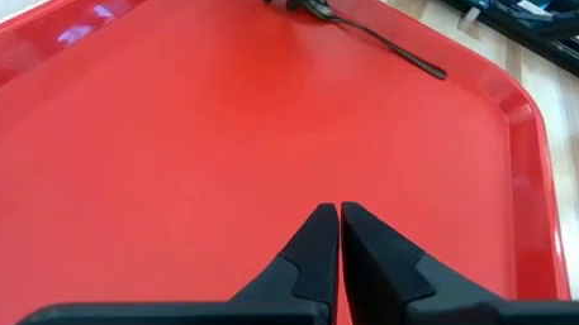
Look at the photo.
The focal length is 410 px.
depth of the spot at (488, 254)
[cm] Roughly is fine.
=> 27 centimetres
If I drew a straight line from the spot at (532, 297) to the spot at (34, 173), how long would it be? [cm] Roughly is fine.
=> 29 centimetres
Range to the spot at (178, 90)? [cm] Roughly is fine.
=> 27 centimetres
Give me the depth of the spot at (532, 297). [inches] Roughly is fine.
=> 10 inches
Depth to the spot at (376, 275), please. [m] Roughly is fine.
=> 0.07 metres
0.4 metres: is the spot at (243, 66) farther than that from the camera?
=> No
